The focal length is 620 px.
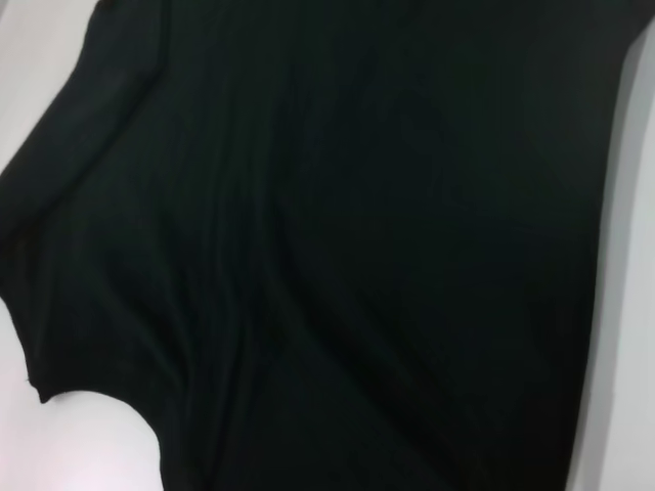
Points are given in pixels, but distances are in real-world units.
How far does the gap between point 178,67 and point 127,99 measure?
0.189ft

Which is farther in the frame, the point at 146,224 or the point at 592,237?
the point at 146,224

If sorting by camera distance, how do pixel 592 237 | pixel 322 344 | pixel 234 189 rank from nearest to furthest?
1. pixel 592 237
2. pixel 322 344
3. pixel 234 189

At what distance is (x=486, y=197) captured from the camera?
27.7 centimetres

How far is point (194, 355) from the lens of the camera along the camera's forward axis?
0.354 meters

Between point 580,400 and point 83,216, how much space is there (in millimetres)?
381

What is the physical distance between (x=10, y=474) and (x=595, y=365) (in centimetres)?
38.2

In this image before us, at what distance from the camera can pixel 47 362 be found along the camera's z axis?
0.442 m

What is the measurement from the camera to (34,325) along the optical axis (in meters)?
0.464

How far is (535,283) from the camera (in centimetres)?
25.4

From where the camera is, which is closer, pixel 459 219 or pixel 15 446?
pixel 459 219

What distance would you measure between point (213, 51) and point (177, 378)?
21.9 cm

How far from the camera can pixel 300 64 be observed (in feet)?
1.194

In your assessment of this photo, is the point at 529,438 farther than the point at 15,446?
No

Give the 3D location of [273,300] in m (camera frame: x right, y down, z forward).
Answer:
(-0.032, 0.028, 0.329)

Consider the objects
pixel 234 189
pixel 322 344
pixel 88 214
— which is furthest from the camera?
pixel 88 214

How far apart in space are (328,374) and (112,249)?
0.218 m

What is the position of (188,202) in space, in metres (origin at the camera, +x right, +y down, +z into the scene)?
(-0.094, -0.029, 0.402)

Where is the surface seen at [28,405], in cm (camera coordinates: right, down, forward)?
(-21.3, 11.0, 43.6)

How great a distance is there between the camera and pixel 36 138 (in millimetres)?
554

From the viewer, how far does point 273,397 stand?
0.318 metres

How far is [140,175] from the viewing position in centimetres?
44.7

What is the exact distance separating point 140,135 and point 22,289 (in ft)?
0.509
